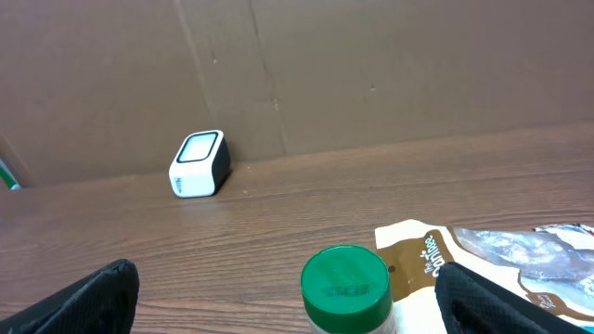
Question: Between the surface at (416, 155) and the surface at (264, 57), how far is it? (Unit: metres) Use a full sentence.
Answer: In the real scene, the surface at (264, 57) and the surface at (416, 155) are separated by 0.333 m, point to point.

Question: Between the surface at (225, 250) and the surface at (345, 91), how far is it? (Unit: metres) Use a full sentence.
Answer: In the real scene, the surface at (345, 91) and the surface at (225, 250) are separated by 0.361 m, point to point.

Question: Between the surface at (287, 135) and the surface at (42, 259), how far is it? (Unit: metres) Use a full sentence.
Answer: In the real scene, the surface at (42, 259) and the surface at (287, 135) are separated by 0.475 m, point to point.

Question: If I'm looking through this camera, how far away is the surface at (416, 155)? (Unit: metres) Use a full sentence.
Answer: From where the picture was taken, the surface at (416, 155) is about 0.535 m away.

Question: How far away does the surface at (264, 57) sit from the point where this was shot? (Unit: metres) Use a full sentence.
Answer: The surface at (264, 57) is at a depth of 0.571 m.

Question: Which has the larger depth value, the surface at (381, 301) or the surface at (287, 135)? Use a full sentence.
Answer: Measured from the camera, the farther of the surface at (381, 301) and the surface at (287, 135) is the surface at (287, 135).

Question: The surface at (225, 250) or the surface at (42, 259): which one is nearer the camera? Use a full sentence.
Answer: Between the surface at (225, 250) and the surface at (42, 259), the one closer to the camera is the surface at (225, 250).

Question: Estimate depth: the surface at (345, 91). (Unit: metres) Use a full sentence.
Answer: The surface at (345, 91) sits 0.574 m from the camera.

